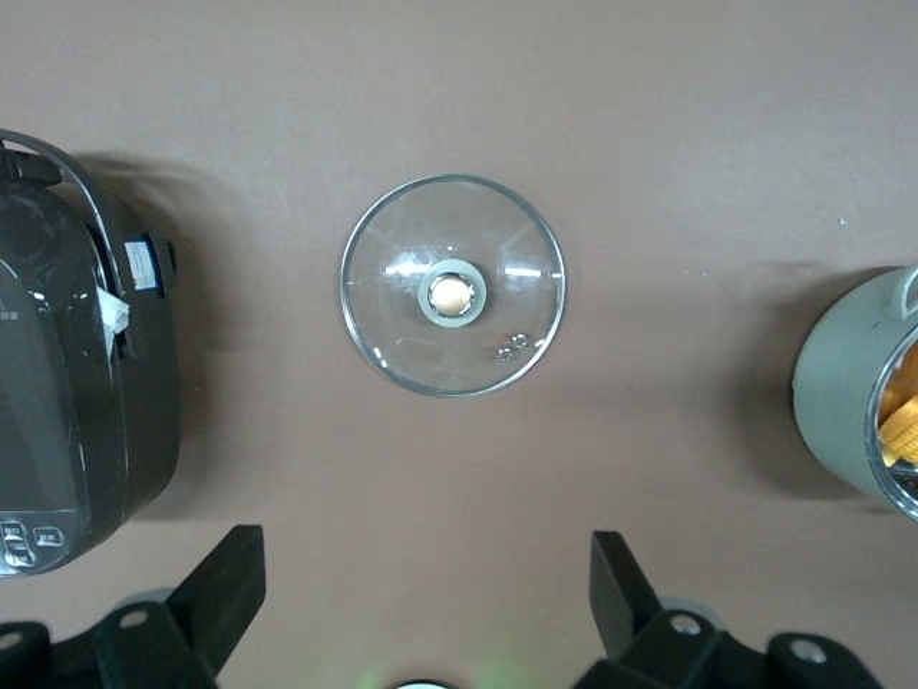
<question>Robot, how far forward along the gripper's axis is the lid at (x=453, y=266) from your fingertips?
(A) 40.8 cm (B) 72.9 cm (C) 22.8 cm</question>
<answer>A</answer>
